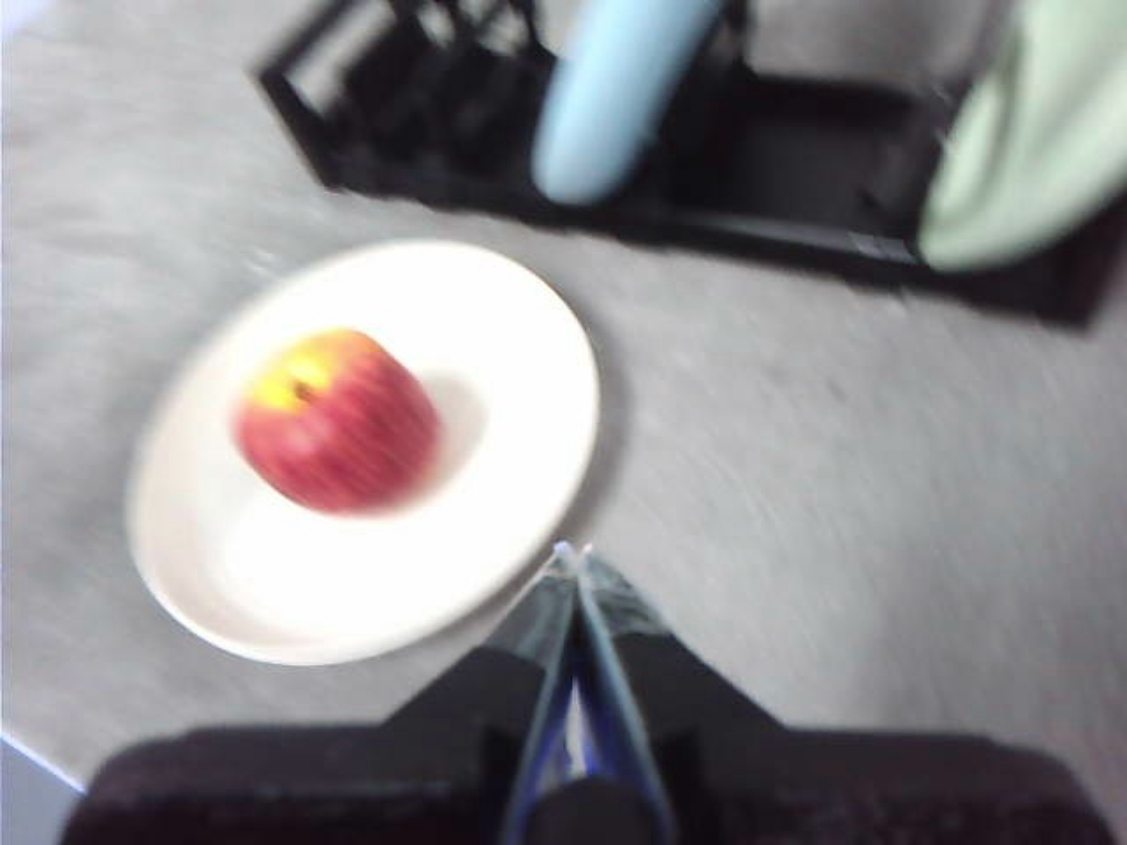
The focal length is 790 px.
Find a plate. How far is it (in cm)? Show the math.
Position in the image: (279, 581)
Edges: (179, 618), (550, 291)
Size in the image = √((550 - 179)² + (618 - 291)²) = 495 px
Actual size ≈ 19.4 cm
Depth = focal length × actual size / size in the image = 790 × 19.4 / 495 = 31.0 cm
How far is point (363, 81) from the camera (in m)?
0.404
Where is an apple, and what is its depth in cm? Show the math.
Position in the image: (335, 421)
Edges: (271, 360), (404, 493)
Size in the image = √((404 - 271)² + (493 - 360)²) = 188 px
Actual size ≈ 7.2 cm
Depth = focal length × actual size / size in the image = 790 × 7.2 / 188 = 30.3 cm
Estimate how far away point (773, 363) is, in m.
0.331
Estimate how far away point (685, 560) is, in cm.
29.4
